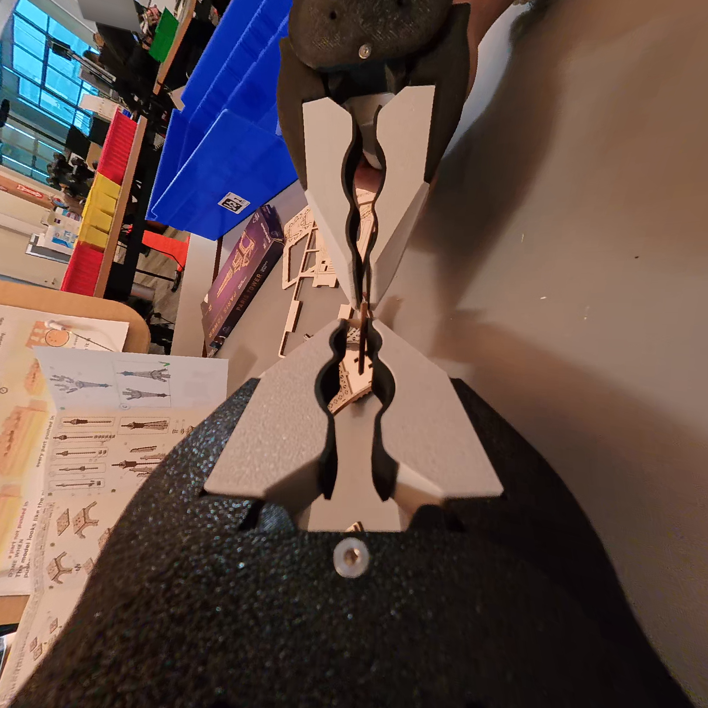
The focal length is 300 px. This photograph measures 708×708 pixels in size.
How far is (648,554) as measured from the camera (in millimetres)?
115

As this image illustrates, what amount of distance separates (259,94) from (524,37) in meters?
0.41

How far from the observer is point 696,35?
5.43 inches

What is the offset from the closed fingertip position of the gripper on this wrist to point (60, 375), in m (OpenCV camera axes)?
(-0.288, 0.036, 0.139)

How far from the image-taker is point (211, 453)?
0.07 meters

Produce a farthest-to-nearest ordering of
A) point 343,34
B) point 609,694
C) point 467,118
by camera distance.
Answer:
point 467,118, point 343,34, point 609,694

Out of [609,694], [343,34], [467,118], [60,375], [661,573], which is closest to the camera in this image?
[609,694]

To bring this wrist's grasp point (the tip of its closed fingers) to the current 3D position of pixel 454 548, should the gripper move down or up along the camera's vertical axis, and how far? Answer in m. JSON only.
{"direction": "down", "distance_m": 0.048}

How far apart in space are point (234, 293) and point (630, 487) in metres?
0.40

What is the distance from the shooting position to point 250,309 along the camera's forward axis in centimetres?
38.7

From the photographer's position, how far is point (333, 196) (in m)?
0.14

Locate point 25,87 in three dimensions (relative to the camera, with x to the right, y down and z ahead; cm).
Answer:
(-535.2, -433.1, 483.6)

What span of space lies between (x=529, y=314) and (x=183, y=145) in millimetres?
619

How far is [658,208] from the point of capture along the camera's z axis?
0.13 m

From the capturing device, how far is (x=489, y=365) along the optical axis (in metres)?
0.17

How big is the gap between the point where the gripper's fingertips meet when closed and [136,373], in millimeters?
278

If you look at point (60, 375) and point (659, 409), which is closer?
point (659, 409)

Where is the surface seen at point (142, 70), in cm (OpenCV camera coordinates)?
(-184.6, -246.6, 258.9)

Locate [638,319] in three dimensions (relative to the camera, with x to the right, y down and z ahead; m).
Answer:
(0.125, -0.015, 0.131)

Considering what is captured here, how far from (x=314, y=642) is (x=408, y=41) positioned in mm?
197

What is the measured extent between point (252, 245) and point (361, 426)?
0.931 ft

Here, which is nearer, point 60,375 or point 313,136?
point 313,136

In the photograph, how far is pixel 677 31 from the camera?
5.63 inches

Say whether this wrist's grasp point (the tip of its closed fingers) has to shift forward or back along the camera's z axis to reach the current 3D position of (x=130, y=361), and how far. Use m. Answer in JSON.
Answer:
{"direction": "forward", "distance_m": 0.147}

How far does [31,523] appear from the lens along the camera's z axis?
0.30 meters

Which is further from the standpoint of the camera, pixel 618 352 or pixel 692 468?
pixel 618 352

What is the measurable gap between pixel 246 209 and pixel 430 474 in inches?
18.55
